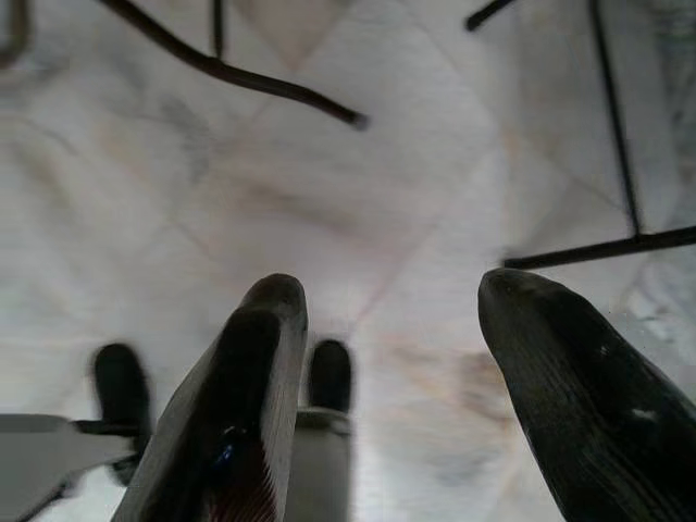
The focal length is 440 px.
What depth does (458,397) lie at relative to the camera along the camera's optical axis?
0.656 meters

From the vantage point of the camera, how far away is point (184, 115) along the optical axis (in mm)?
682

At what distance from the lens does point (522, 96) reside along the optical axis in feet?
2.571

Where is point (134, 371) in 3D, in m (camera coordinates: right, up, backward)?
(-0.302, -0.161, -0.611)

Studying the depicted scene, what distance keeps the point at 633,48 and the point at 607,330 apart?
103.0 cm

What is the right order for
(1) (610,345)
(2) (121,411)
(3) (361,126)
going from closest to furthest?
(1) (610,345) < (2) (121,411) < (3) (361,126)

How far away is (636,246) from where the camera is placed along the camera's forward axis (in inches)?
22.17

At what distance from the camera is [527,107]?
780mm

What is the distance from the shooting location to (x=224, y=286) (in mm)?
647

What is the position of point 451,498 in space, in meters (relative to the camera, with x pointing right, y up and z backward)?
(0.151, -0.356, -0.641)

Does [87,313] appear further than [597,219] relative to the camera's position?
No

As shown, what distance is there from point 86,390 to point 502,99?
813mm

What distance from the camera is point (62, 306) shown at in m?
0.631

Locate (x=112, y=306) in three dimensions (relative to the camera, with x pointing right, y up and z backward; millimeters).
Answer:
(-346, -72, -635)

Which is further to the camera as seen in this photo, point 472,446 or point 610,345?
point 472,446

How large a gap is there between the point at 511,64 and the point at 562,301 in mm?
845

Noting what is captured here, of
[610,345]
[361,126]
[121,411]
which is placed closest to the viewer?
[610,345]

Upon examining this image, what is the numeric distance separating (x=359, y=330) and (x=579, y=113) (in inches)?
22.65

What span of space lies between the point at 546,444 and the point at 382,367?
0.595 meters

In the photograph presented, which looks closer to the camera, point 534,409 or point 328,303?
point 534,409

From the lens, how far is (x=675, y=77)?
85.3 cm

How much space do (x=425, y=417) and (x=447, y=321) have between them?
14.6 centimetres

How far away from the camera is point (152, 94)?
27.36 inches
